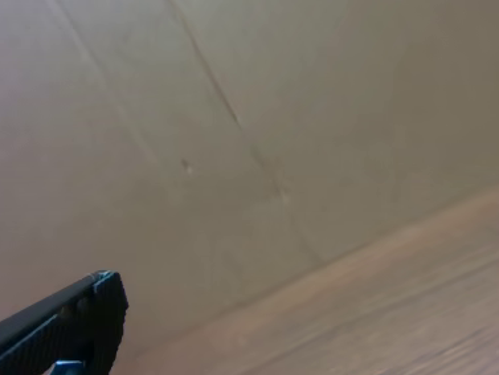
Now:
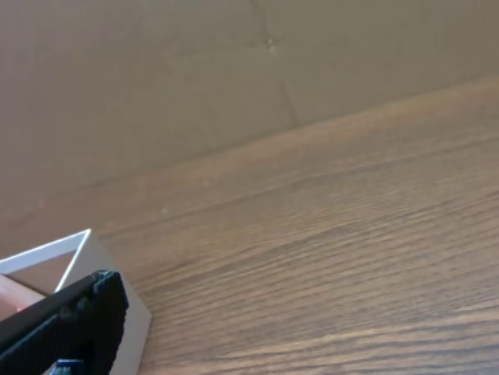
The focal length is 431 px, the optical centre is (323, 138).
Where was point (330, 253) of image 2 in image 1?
out of view
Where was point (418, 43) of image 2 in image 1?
[417, 170]
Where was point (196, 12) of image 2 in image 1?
[214, 180]
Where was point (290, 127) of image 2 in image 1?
[314, 268]
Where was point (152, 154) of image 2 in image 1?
[186, 316]
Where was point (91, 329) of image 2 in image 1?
on the gripper
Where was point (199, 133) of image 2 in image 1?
[228, 288]
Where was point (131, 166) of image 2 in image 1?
[167, 332]
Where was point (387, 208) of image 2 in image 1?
[421, 347]
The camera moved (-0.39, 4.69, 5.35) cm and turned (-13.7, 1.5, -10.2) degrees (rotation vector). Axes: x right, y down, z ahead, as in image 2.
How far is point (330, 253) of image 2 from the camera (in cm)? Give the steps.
Match in image 1: out of view, so can't triangulate
Depth by eye ≈ 38.3 cm
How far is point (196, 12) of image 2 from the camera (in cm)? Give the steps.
Match in image 1: (214, 180)
Lens distortion: small
Without the rotation = (214, 180) rotated by (13.7, -1.5, 10.2) degrees = (204, 55)
Shift in y = 55 − 12 = 43 px
Pixels from centre = 55 − 138 = -83 px
Depth = (focal length × move down − pixels from centre × move ahead) / shift = (431 × 4.69 − (-83) × 5.35) / 43 = (2021.39 − (-444.05)) / 43 = 2465.44 / 43 = 57.3 cm
